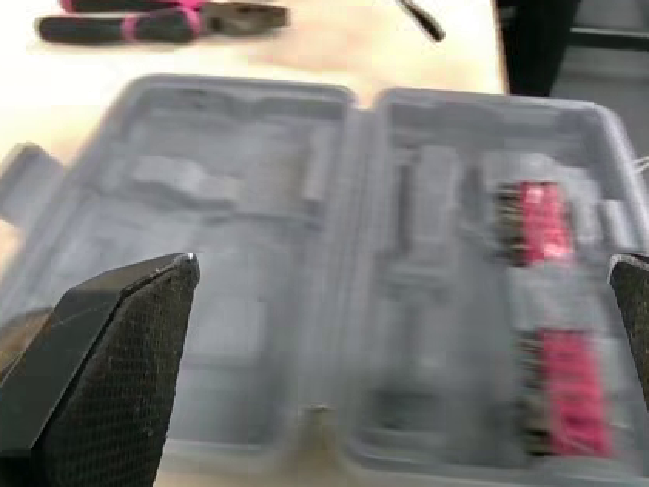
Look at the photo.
(1) Can you tell how far the point at x=162, y=40 is from the camera? [cm]
Solution: 38 centimeters
(2) What is the depth value of the point at x=581, y=241? [cm]
Solution: 25 centimeters
(3) How far away does the point at x=191, y=54 sit from the point where this was shot? [cm]
Solution: 37 centimeters
